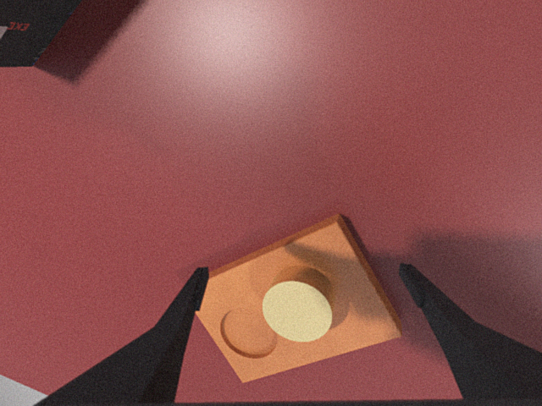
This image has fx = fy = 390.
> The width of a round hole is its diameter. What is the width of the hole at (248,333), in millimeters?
33
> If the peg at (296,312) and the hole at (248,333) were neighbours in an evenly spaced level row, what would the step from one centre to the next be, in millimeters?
42
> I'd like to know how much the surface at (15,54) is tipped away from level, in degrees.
90
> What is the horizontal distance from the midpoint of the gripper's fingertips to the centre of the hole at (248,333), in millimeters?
76
